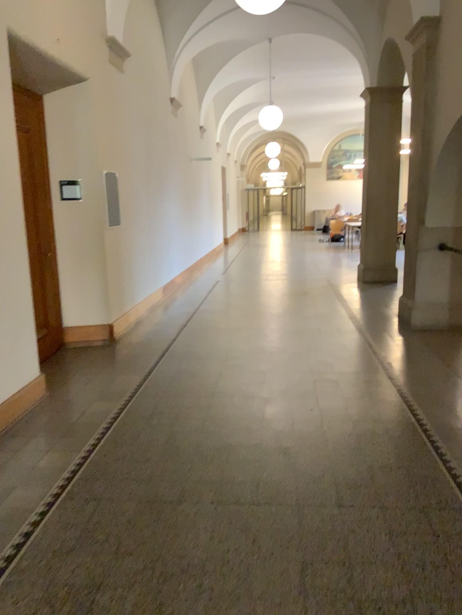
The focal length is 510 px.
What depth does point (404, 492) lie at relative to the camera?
104 inches

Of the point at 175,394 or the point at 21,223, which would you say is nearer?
the point at 21,223

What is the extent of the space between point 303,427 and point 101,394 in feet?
5.53

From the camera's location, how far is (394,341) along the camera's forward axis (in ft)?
16.3

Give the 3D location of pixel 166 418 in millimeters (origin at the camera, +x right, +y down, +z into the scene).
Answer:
(-448, 823, 3594)

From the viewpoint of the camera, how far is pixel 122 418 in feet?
11.9

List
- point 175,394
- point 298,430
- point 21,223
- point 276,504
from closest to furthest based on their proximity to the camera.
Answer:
point 276,504
point 298,430
point 21,223
point 175,394

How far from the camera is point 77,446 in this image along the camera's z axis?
3.26 metres

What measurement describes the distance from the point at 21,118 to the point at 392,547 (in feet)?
14.9

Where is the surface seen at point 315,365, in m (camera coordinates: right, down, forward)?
(0.75, 0.57, 4.54)

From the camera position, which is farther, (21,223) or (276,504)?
(21,223)

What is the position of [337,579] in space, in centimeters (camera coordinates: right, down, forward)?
(42, 110, 202)

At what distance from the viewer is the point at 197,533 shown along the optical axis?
2332 millimetres

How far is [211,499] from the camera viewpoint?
8.54ft

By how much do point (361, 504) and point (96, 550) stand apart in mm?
1268

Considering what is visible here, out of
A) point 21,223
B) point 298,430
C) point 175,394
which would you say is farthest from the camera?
point 175,394

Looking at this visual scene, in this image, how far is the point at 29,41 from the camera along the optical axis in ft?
12.7

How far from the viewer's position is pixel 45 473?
9.53ft

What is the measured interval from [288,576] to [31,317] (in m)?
2.56

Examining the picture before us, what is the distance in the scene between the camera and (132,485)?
2754mm

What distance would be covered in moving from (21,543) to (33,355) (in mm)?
1617

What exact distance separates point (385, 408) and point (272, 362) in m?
1.21
